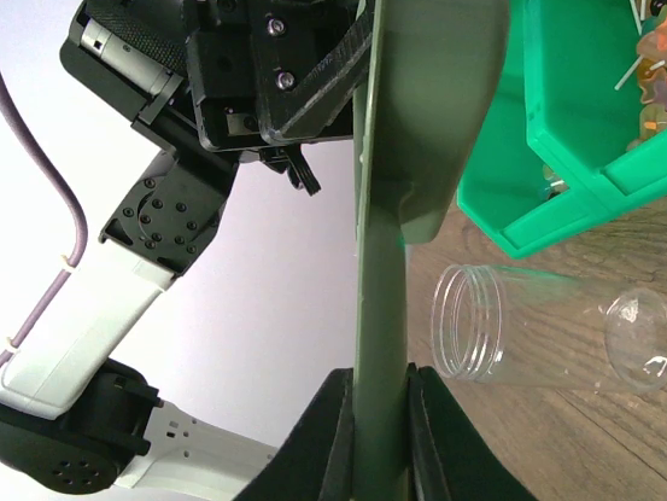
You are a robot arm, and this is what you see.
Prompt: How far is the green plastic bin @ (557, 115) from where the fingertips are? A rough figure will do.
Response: around 224 millimeters

